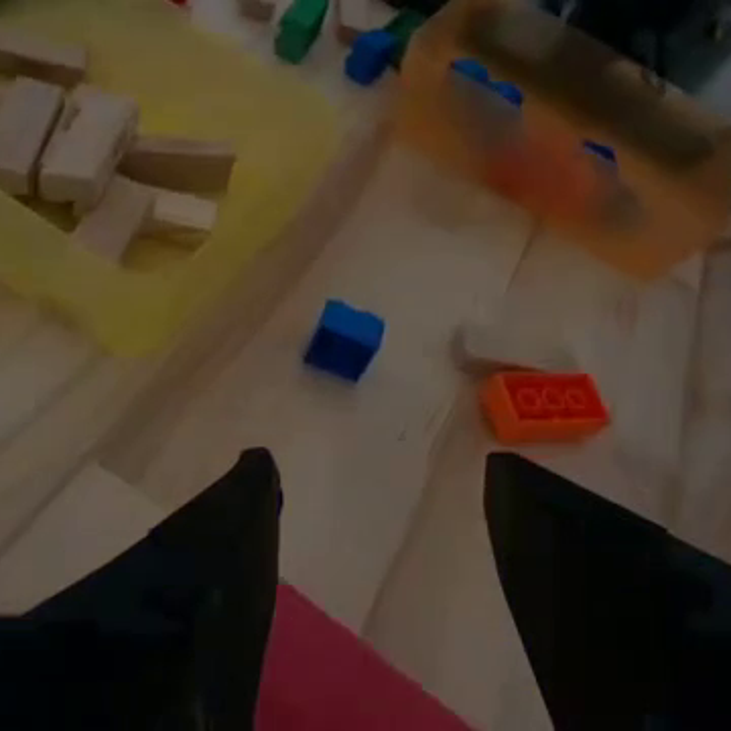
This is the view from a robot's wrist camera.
Toward the pale wooden block at pixel 7,51, the small blue cube at pixel 350,331 must move in the image in this vertical direction: up.
Moving the small blue cube at pixel 350,331 over to the orange two-stud brick at pixel 543,407 requires a horizontal shift in the frame to the right.
camera-frame move from the pale wooden block at pixel 7,51 to the orange two-stud brick at pixel 543,407: 31 cm right, 21 cm down and 3 cm back
